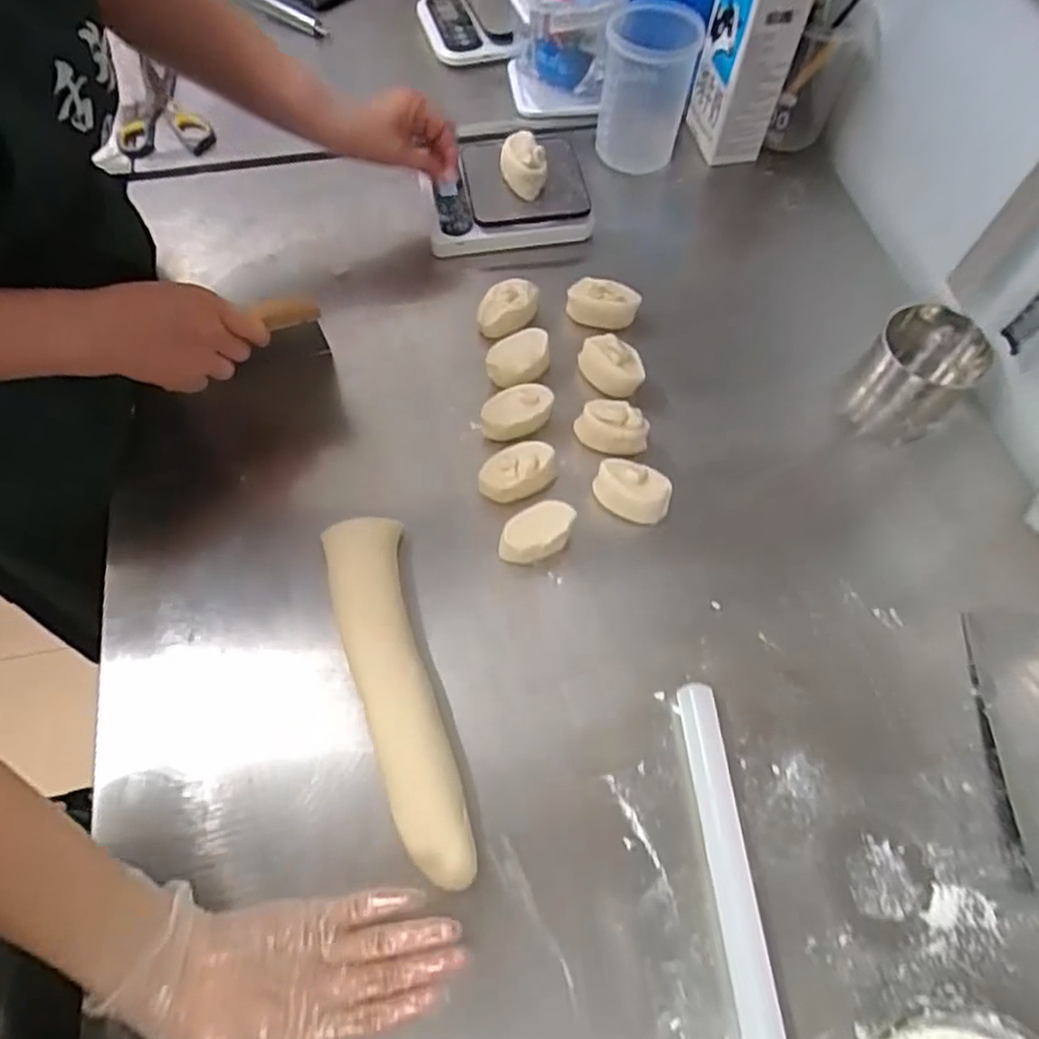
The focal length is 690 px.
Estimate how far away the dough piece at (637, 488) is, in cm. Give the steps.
Edges: (593, 480), (669, 505)
Physical size ~ 6.9 cm
Size in pixels = sqrt((669 - 593)**2 + (505 - 480)**2) = 80 px
Depth = focal length * physical size / size in pixels = 690 * 6.9 / 80 = 59.5 cm
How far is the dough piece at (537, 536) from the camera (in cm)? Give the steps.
Edges: (498, 555), (576, 513)
Physical size ~ 7.3 cm
Size in pixels = sqrt((576 - 498)**2 + (555 - 513)**2) = 89 px
Depth = focal length * physical size / size in pixels = 690 * 7.3 / 89 = 56.6 cm
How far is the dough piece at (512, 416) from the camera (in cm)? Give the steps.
Edges: (480, 420), (554, 399)
Physical size ~ 6.9 cm
Size in pixels = sqrt((554 - 480)**2 + (420 - 399)**2) = 77 px
Depth = focal length * physical size / size in pixels = 690 * 6.9 / 77 = 61.8 cm
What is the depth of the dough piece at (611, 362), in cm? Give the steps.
Edges: (578, 366), (644, 366)
Physical size ~ 6.2 cm
Size in pixels = 644 - 578 = 66 px
Depth = focal length * physical size / size in pixels = 690 * 6.2 / 66 = 64.8 cm
